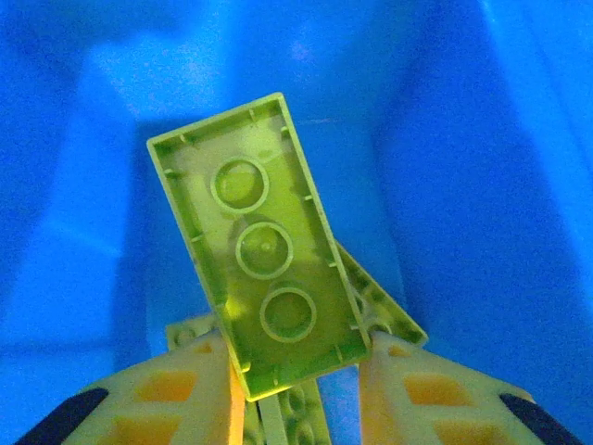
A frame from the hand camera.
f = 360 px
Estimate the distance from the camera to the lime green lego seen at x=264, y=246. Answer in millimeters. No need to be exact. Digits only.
83
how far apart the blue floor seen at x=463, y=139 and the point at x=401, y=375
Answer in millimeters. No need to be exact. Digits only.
81
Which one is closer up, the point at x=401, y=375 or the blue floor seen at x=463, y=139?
point at x=401, y=375
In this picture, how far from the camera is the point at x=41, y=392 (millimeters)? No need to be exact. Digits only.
97
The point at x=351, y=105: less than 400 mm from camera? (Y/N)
Y
